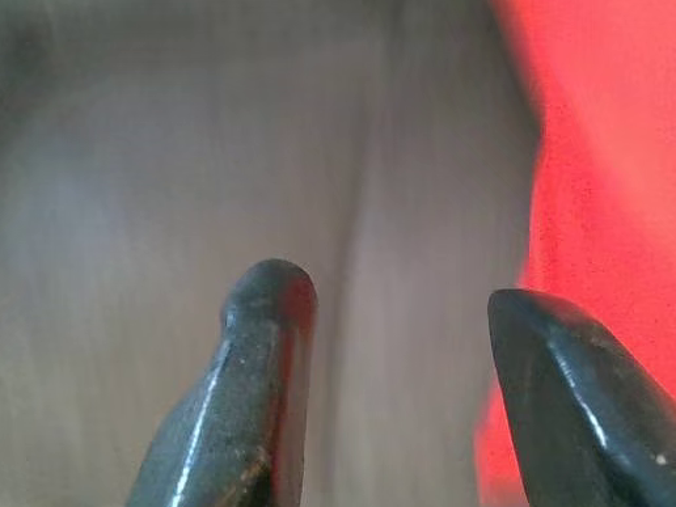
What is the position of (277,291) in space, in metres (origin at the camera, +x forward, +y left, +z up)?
(0.082, 0.009, -0.006)

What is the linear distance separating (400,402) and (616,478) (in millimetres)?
302

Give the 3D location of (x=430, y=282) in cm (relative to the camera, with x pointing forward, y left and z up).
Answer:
(37.9, -6.6, -2.1)

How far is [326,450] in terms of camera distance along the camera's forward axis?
0.358 metres

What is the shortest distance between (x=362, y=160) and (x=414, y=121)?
0.204ft

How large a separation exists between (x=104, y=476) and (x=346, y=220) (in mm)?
267

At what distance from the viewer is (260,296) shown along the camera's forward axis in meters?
0.081

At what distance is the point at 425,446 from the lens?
33.0 cm

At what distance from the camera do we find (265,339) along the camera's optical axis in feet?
0.224

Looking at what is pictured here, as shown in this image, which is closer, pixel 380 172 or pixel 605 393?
pixel 605 393

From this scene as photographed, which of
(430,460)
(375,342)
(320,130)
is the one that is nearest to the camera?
(430,460)

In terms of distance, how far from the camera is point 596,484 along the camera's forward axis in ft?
0.190

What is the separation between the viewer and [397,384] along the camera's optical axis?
1.158 ft

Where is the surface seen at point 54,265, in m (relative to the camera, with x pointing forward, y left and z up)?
(0.482, 0.252, -0.011)

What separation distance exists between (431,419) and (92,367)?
266 millimetres

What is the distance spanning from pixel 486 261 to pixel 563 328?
306 millimetres

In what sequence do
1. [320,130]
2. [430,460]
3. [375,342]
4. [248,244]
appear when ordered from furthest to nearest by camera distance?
[320,130]
[248,244]
[375,342]
[430,460]

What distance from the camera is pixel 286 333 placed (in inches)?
2.80

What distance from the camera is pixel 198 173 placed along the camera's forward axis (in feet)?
1.644

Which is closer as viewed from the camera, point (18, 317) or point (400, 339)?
point (400, 339)

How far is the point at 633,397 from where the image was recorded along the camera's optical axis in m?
0.060

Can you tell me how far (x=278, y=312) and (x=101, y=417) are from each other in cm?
38.7

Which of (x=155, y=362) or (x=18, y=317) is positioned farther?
(x=18, y=317)
